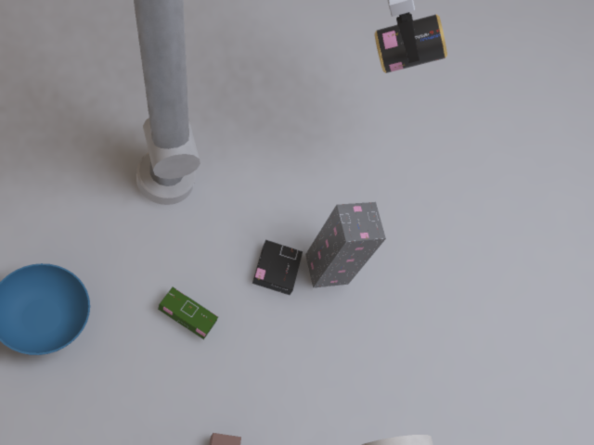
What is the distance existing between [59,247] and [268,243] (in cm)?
37.9

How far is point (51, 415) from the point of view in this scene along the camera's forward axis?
1.160 m

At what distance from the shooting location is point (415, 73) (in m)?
1.690

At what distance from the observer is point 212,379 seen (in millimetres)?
1250

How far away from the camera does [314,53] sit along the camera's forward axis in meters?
1.641

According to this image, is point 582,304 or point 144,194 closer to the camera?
point 144,194

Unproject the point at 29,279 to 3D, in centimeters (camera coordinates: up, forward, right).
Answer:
(-9.7, 122.8, -45.6)

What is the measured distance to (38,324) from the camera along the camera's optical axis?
1216 millimetres

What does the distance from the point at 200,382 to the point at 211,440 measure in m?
0.106

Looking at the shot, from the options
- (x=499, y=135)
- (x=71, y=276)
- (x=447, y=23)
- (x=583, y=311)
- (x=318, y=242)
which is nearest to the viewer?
(x=71, y=276)

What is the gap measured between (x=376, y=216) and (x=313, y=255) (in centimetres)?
18.0

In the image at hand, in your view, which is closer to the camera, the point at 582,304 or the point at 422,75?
the point at 582,304

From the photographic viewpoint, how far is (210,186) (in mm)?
1420

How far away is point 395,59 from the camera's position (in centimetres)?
119.4

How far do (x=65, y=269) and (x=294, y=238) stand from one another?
43.6 centimetres

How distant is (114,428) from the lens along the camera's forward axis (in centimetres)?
117.5

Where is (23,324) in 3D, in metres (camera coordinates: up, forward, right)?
(-0.171, 1.210, -0.459)
